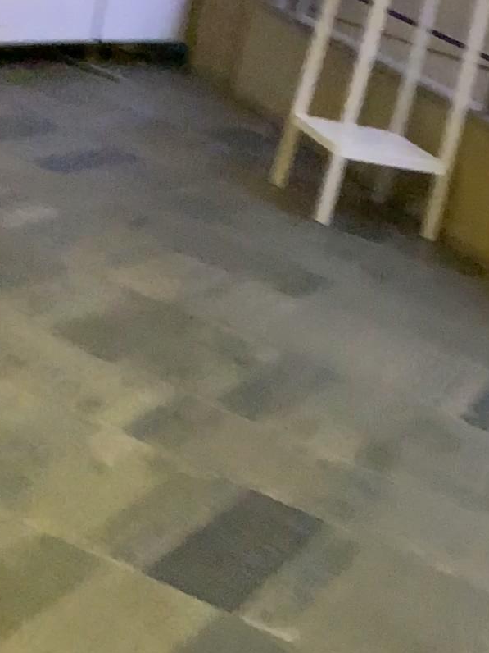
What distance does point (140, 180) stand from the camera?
4725mm

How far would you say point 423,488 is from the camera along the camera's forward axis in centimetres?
285

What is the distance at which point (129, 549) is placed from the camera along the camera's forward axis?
2.31m

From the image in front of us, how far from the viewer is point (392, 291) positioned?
421cm

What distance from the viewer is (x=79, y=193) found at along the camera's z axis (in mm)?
4390

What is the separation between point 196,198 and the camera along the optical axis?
15.3ft

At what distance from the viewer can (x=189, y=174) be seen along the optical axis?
16.4 feet

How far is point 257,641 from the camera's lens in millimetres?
2116

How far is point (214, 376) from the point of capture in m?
3.16

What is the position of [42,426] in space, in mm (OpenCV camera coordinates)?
(-409, 205, 2694)
